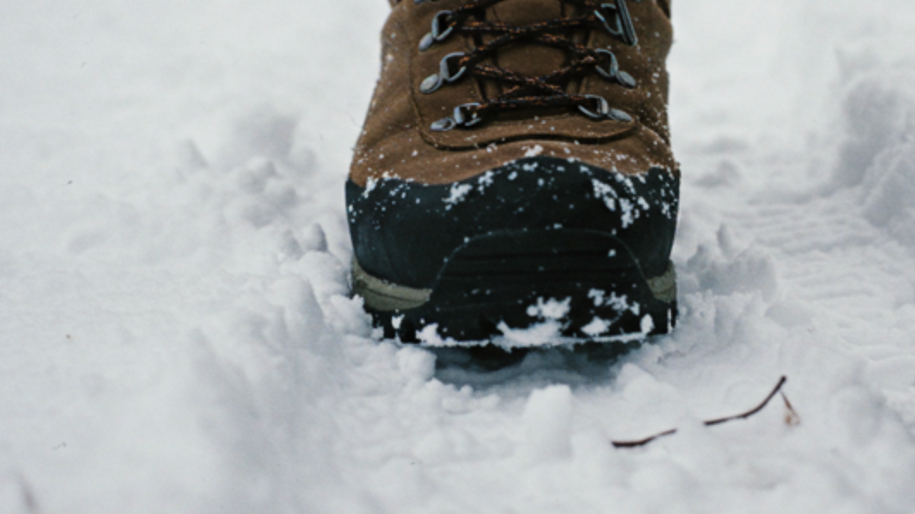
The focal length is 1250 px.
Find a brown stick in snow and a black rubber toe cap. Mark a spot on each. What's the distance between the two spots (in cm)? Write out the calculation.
Brown stick in snow: pixel (726, 418), depth ≈ 38.0 cm
Black rubber toe cap: pixel (508, 203), depth ≈ 40.5 cm
Offset across the image ≈ 9.4 cm
Depth offset = 40.5 − 38.0 = 2.5 cm
Distance = √(offset across the image² + depth offset²) = √(9.4² + 2.5²) = 9.7 cm
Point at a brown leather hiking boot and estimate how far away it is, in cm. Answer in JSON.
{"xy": [521, 33], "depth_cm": 46.7}
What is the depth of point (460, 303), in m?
0.407
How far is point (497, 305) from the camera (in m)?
0.405
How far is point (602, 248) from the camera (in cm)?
40.3
